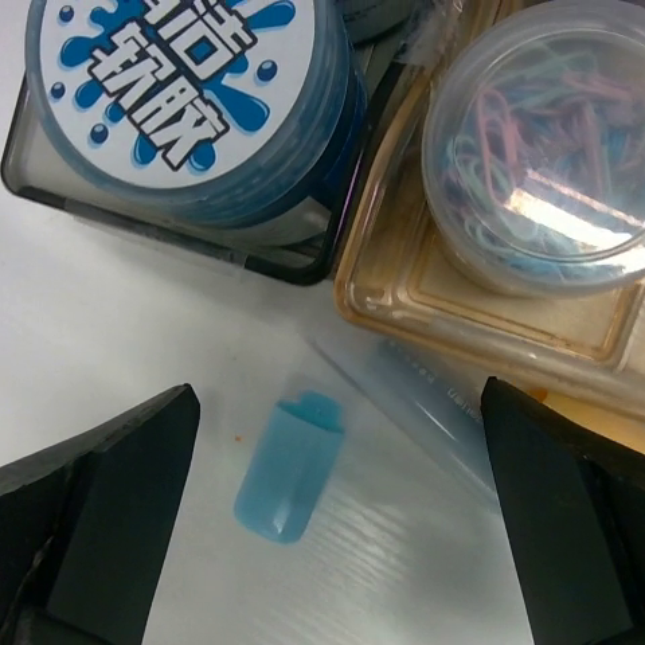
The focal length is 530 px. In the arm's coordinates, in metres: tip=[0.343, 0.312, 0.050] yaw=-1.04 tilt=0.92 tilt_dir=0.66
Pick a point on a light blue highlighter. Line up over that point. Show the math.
Light blue highlighter: at (293, 460)
Spot straight below the gripper: (352, 389)
Gap right in the picture ~ -0.015 m
Gap up in the picture ~ -0.020 m
Picture right, in the arm's axes = (cos(yaw), sin(yaw)) = (cos(-1.04), sin(-1.04)) = (0.506, -0.862)
Picture up, in the arm's axes = (-sin(yaw), cos(yaw)) = (0.862, 0.506)
Move = gap right * picture right + gap up * picture up = -0.015 * (0.506, -0.862) + (-0.020) * (0.862, 0.506) = (-0.025, 0.003) m
Target = tip + move = (0.343, 0.312) + (-0.025, 0.003) = (0.318, 0.315) m
Length of the move = sqrt((-0.025)**2 + 0.003**2) = 0.025 m
Lined up before moving (within 0.02 m)? 0.025 >= 0.02, so no
